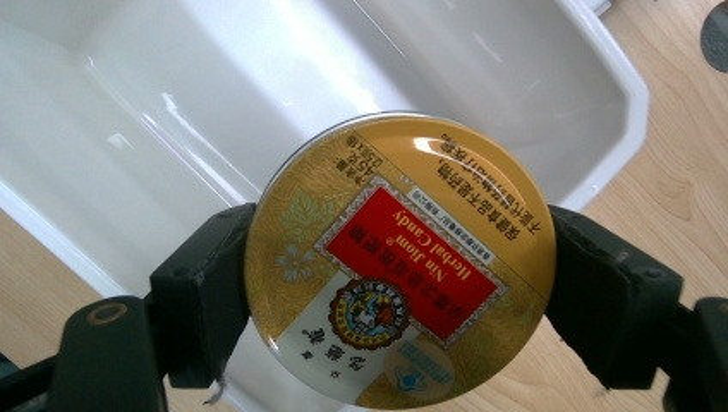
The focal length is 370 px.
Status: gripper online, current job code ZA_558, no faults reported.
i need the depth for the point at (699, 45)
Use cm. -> 25.5 centimeters
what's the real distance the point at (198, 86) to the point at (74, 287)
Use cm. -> 15.3 centimeters
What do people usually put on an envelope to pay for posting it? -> A postage stamp
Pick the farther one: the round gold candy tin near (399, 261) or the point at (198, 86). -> the point at (198, 86)
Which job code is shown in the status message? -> ZA_558
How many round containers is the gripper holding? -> The gripper is holding one round container.
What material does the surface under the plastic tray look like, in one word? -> Wood
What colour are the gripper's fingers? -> The gripper's fingers are black.
